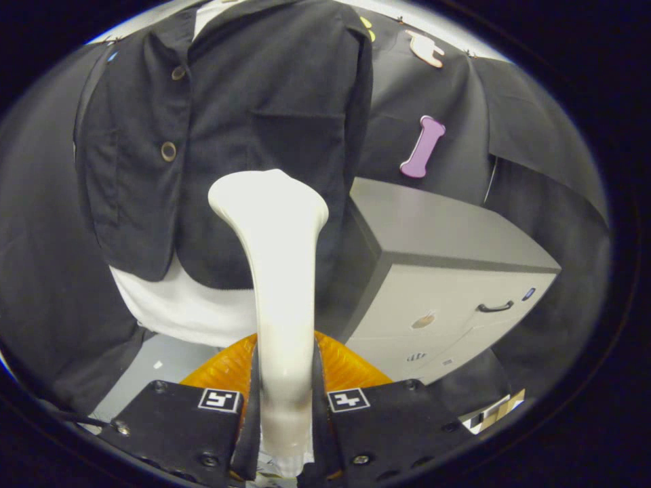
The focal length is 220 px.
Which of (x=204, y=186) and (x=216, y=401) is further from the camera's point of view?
(x=204, y=186)

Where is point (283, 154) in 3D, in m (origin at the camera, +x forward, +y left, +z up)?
(0.202, 0.039, 0.105)

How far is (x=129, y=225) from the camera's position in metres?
0.187

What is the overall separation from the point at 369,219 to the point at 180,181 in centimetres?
21.0

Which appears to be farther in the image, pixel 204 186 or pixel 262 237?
pixel 204 186

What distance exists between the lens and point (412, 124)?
0.629 metres

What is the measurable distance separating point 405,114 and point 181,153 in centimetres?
75.2

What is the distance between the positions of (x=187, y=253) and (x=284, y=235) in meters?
0.175

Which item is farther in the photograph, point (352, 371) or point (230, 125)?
point (230, 125)

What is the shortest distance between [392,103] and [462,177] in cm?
45.4

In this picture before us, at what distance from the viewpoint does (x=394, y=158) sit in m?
0.713

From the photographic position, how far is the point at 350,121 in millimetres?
236

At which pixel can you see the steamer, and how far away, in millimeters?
[276, 272], 120 millimeters

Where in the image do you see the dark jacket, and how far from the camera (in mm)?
(228,122), 169 mm

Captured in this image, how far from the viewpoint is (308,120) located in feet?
0.626

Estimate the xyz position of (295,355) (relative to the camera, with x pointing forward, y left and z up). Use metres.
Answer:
(0.100, 0.014, -0.067)

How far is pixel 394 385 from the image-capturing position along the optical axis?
66mm

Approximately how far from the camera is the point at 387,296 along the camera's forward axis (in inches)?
8.27

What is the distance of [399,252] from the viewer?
0.601 feet
